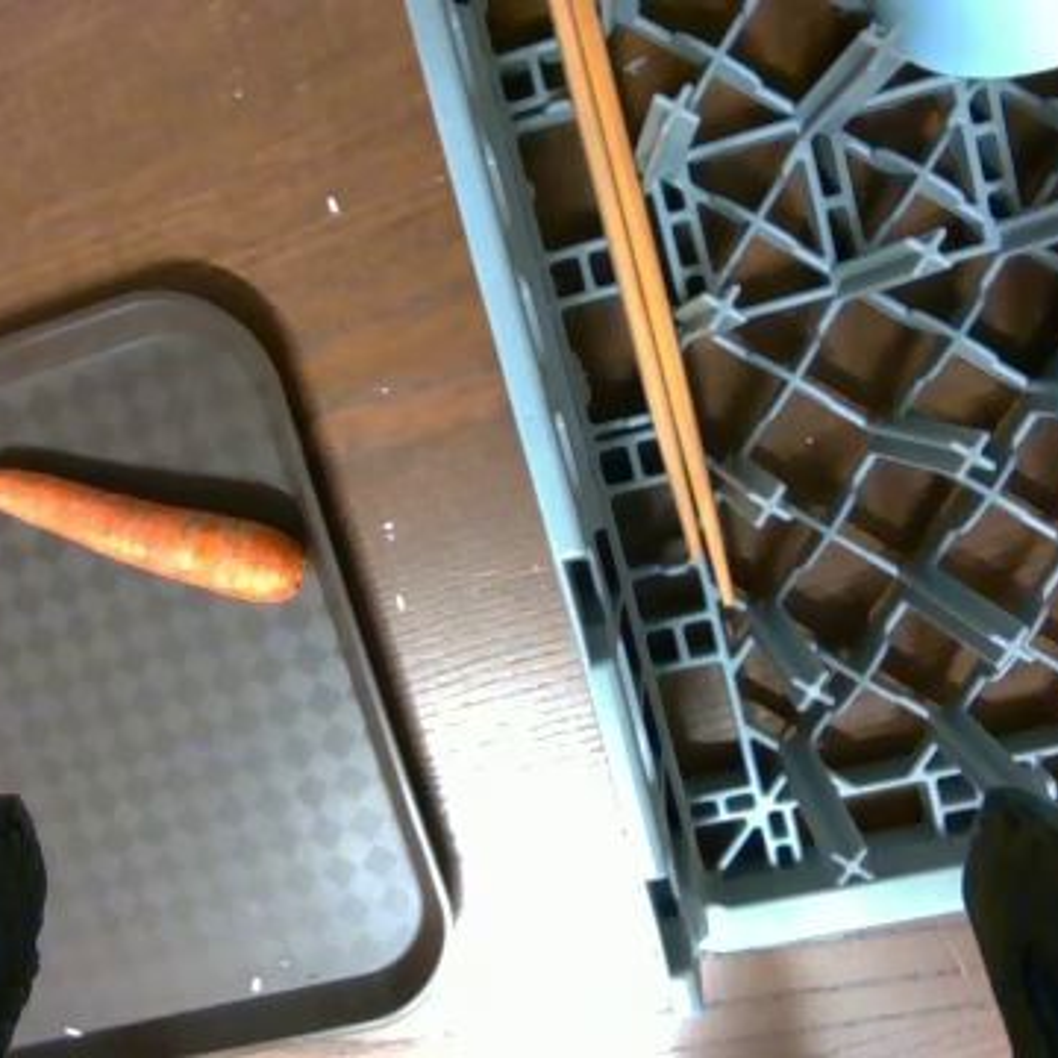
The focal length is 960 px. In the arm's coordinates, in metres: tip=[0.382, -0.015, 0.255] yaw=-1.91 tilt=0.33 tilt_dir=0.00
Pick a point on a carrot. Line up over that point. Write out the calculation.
Carrot: at (218, 553)
Going straight down, the gripper lands at: (552, 582)
Offset right in the image: about -0.125 m
Offset up in the image: about -0.007 m (as if seen from straight overhead; perspective puts the point's pixel above the landing spot)
Image right, in the arm's axes = (cos(yaw), sin(yaw)) = (cos(-1.91), sin(-1.91)) = (-0.333, -0.943)
Image up, in the arm's axes = (-sin(yaw), cos(yaw)) = (0.943, -0.333)
Move = offset right * image right + offset up * image up = -0.125 * (-0.333, -0.943) + (-0.007) * (0.943, -0.333) = (0.035, 0.120) m
Target = tip + move = (0.382, -0.015) + (0.035, 0.120) = (0.417, 0.105) m
Length of the move = sqrt(0.035^2 + 0.120^2) = 0.125 m
Lined up to begin with (within 0.02 m)? 0.125 >= 0.02, so no
